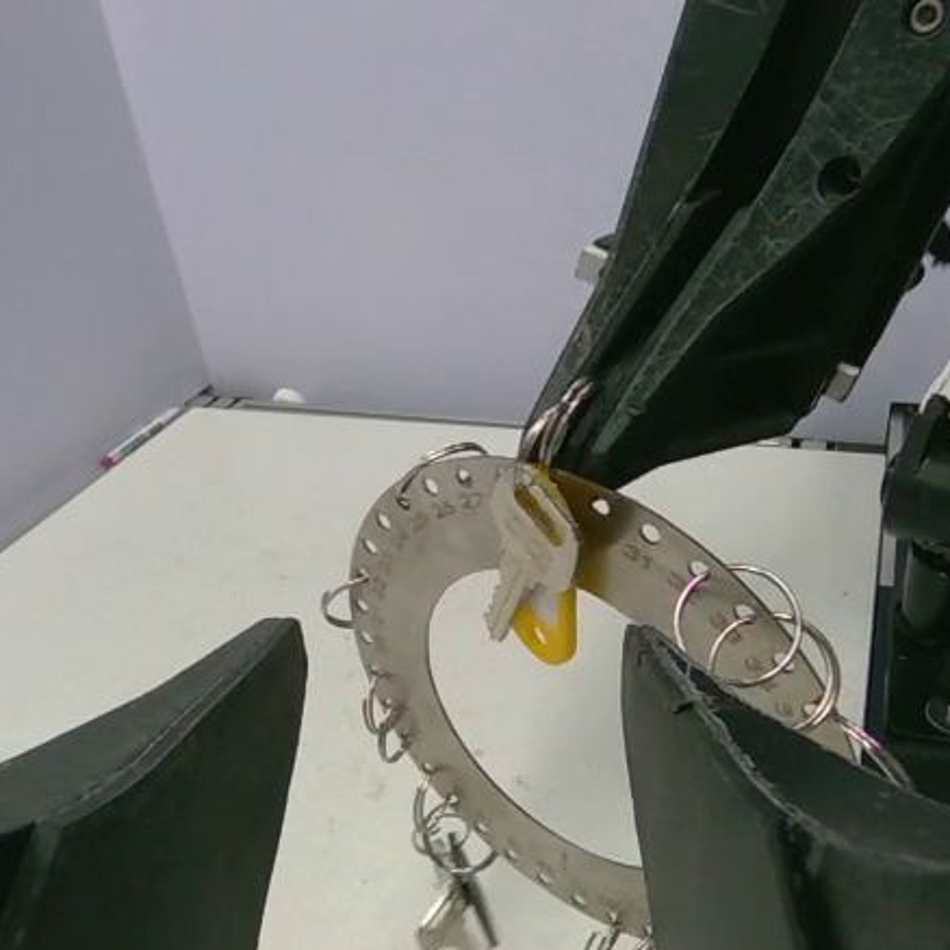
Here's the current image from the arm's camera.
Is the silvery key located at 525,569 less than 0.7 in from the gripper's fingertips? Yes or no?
No.

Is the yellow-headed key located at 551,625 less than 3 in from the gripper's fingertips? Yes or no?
Yes.

